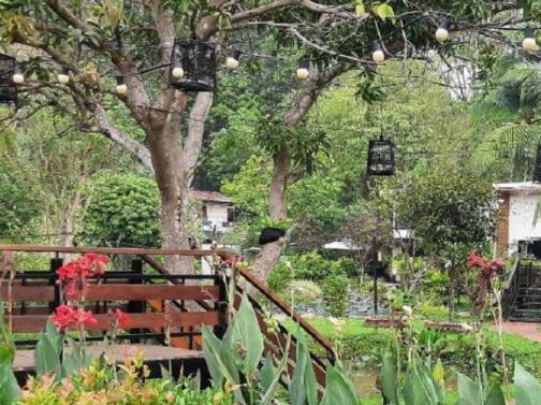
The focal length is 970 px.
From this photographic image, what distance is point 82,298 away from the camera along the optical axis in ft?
12.9

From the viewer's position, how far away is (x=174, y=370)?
4.72 m

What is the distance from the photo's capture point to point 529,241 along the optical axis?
47.0ft

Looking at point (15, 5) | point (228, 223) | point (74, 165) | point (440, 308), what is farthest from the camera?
point (228, 223)

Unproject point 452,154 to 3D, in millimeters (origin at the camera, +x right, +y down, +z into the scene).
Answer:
(2738, -735, 14541)

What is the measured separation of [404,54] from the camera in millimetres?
5487

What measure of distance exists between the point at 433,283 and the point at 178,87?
5.37 m

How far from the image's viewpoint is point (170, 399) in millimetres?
2092

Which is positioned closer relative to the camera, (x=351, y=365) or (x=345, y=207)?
(x=351, y=365)

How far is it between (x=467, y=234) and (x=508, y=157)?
13.3ft

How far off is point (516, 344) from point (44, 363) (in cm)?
608

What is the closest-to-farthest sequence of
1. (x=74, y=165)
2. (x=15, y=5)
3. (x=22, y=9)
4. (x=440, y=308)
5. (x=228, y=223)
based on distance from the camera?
1. (x=15, y=5)
2. (x=22, y=9)
3. (x=440, y=308)
4. (x=74, y=165)
5. (x=228, y=223)

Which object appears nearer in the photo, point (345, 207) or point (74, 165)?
point (74, 165)

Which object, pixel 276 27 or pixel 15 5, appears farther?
pixel 276 27

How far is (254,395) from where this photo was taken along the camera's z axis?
2.87 m

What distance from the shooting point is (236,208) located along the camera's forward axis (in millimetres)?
15349

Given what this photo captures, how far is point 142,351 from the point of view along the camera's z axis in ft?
15.0

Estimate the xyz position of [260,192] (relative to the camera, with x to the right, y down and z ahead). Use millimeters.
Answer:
(-124, -124, 13424)

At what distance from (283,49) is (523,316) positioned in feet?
22.4

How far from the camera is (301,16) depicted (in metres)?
6.18

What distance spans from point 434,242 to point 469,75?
3.43 meters

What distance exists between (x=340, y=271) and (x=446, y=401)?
9907 mm

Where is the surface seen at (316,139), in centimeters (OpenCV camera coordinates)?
(32, -43, 669)
